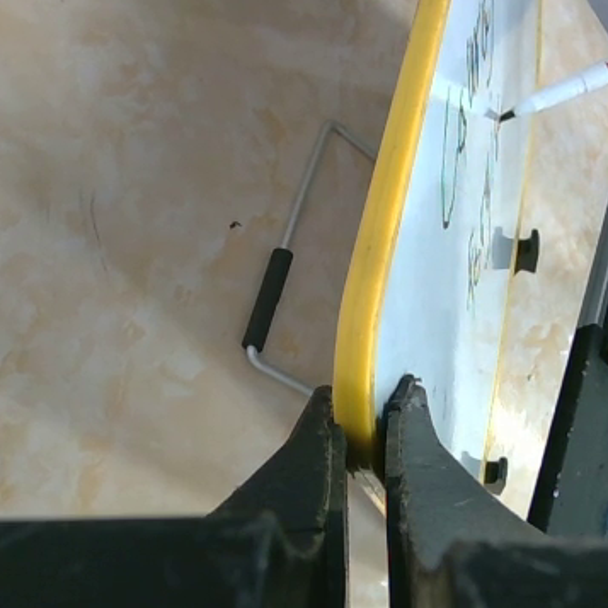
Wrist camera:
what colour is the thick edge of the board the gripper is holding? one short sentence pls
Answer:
The edge is yellow.
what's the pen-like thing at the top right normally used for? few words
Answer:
Writing or drawing
Quick sanity check: is the marker at (603, 74) closer than 40 cm to the end effector tips? Write 1 for yes and 0 for no.
Answer:
1
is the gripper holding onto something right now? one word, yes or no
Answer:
Yes
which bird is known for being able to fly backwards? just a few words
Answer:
The hummingbird
